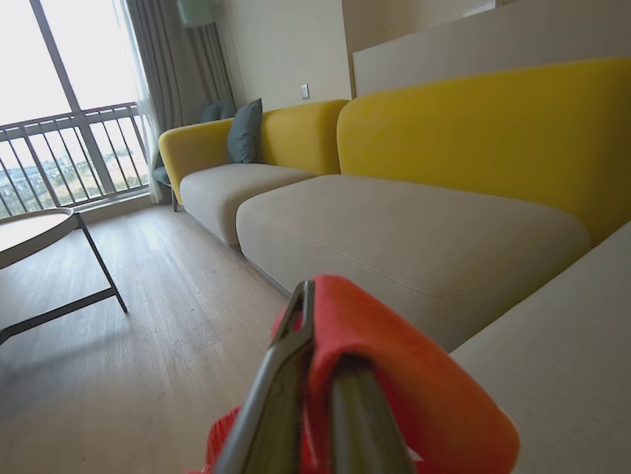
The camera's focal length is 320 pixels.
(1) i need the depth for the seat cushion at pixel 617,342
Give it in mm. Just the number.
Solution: 340
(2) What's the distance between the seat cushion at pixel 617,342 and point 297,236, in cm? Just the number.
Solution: 68.5
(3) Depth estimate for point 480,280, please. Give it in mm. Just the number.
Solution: 545
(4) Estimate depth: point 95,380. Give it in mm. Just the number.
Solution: 1003
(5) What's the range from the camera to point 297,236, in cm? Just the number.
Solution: 90.3
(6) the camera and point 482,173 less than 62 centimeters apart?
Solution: no
